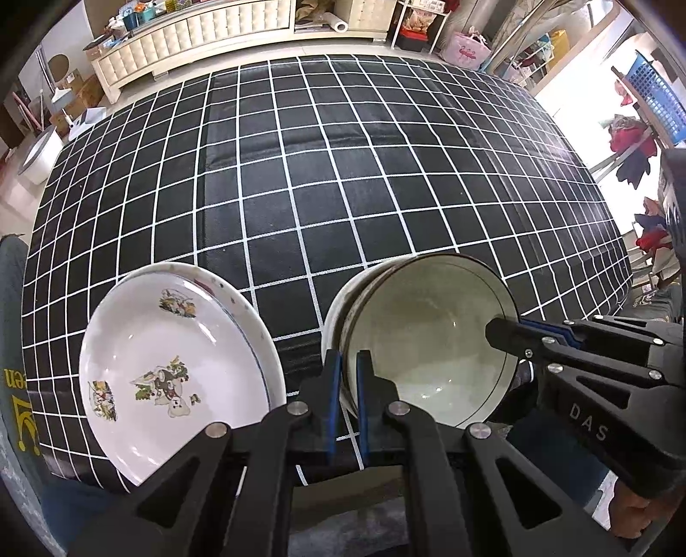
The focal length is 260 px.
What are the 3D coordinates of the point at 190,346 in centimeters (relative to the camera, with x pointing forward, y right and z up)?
(17.2, -12.0, -4.5)

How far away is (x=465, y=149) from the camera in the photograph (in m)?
0.306

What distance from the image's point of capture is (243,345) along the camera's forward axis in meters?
0.156

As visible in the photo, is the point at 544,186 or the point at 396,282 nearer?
the point at 396,282

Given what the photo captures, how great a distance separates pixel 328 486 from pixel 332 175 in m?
0.302

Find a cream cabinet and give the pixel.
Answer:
(193, 34)

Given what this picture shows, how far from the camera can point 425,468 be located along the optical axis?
0.171 feet

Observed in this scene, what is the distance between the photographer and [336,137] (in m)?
0.275

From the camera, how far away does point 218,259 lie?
0.716 ft

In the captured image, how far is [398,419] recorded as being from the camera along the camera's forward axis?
0.072 m

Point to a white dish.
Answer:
[338, 309]

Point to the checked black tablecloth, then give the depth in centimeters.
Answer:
[343,171], 26.2 centimeters

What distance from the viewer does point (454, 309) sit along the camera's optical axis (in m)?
0.158

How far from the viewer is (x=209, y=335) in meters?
0.174

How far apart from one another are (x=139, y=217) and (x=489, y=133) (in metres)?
0.510

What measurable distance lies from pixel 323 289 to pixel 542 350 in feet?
0.568

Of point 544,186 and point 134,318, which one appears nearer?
point 134,318

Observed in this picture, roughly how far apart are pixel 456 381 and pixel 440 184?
225 mm

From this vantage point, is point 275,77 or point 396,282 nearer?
point 396,282

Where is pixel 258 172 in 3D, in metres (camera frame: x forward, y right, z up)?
(0.248, -0.093, 0.121)
